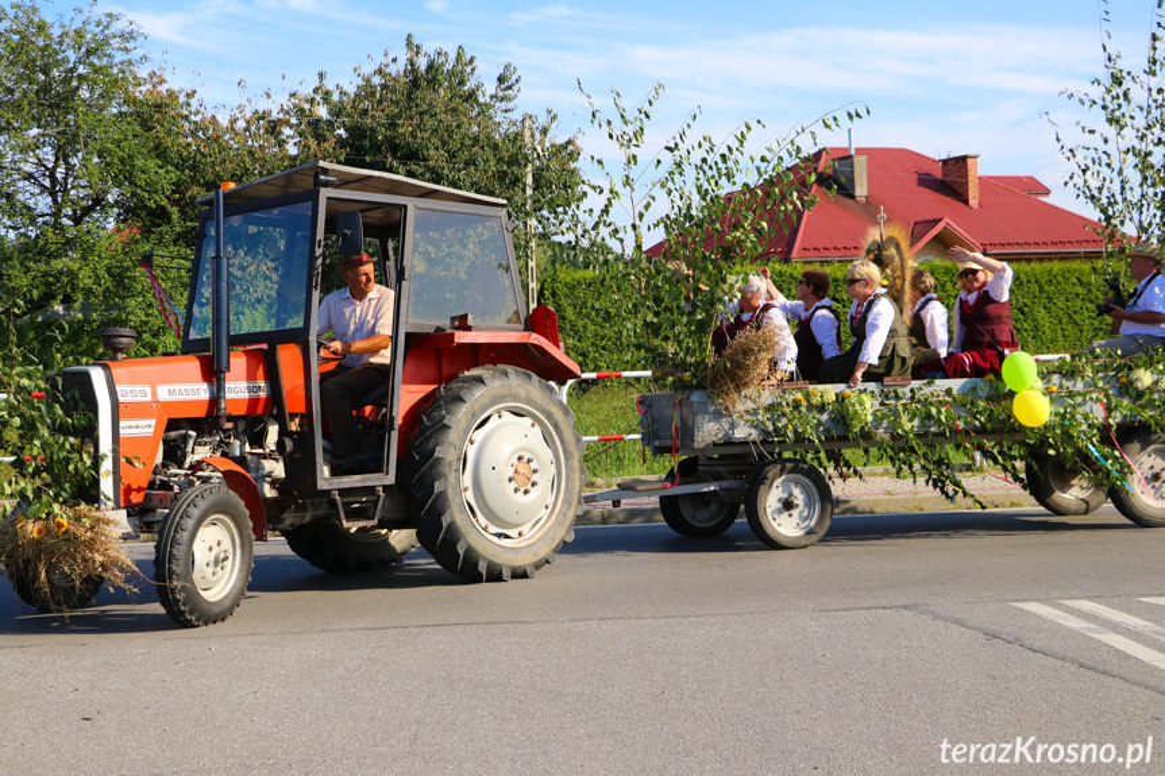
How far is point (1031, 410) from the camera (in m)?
8.281
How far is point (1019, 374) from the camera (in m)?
8.336
